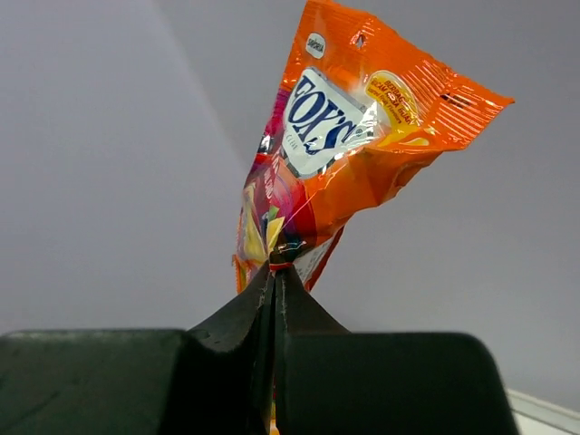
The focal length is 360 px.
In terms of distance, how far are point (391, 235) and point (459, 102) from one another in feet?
1.527

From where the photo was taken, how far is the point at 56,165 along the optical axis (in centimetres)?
52.5

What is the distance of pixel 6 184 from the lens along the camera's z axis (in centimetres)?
49.2

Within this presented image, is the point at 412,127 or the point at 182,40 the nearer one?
the point at 412,127

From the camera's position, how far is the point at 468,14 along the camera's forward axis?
0.333 m

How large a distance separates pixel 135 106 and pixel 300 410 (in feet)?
2.121

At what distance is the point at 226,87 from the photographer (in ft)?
1.872

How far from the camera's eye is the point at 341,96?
0.412 ft

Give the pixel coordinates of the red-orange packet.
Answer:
(350, 145)

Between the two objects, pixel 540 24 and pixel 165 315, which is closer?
pixel 540 24

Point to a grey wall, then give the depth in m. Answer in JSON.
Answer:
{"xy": [110, 163], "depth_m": 0.571}

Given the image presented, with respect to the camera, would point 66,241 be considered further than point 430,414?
Yes

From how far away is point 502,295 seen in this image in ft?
1.604

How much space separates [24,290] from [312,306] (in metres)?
0.585

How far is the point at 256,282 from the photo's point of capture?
114mm

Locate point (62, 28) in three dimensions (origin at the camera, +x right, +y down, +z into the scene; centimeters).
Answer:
(-33.0, -27.6, 51.1)

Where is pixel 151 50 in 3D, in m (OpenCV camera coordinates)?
(-0.234, -0.284, 0.594)

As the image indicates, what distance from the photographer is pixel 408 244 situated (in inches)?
21.63

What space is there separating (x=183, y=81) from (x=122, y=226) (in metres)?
0.272
